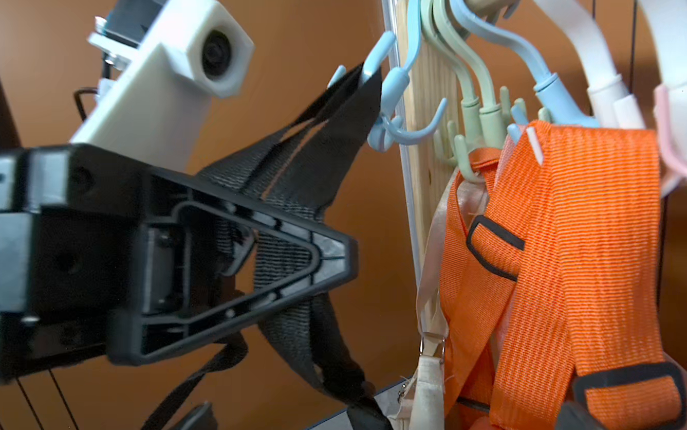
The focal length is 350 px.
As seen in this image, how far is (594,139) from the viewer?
135mm

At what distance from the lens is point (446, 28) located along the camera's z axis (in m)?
0.23

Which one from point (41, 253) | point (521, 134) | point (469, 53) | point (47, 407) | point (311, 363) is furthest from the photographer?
point (47, 407)

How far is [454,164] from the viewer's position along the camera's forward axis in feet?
0.94

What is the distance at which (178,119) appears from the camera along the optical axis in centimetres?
17.2

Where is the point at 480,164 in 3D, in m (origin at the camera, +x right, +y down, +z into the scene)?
(0.099, -0.034, 0.239)

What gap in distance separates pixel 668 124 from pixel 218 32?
7.43 inches

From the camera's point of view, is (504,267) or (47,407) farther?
(47,407)

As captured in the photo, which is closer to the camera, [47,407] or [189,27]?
[189,27]

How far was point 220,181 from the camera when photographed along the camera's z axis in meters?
0.15

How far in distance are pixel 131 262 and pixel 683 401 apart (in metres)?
0.23

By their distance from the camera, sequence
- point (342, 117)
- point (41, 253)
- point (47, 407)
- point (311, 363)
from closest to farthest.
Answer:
point (41, 253) → point (311, 363) → point (342, 117) → point (47, 407)

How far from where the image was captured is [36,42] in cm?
48.2

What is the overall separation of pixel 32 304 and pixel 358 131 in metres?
0.13

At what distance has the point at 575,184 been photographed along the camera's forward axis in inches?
5.46

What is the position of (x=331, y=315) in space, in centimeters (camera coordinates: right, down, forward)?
(-0.4, 3.9, 14.4)

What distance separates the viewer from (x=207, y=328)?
0.13 m

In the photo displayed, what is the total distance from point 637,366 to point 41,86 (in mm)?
649

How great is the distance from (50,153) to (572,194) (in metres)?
0.19

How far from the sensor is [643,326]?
133mm

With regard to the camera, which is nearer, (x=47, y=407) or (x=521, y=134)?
(x=521, y=134)

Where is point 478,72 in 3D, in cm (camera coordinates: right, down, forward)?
(9.8, -9.5, 24.0)

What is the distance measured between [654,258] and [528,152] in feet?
0.29
